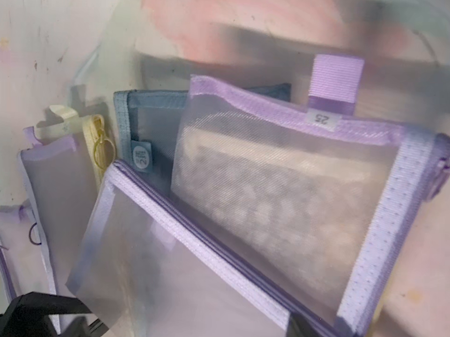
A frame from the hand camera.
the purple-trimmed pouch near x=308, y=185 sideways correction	Right: 6 centimetres.
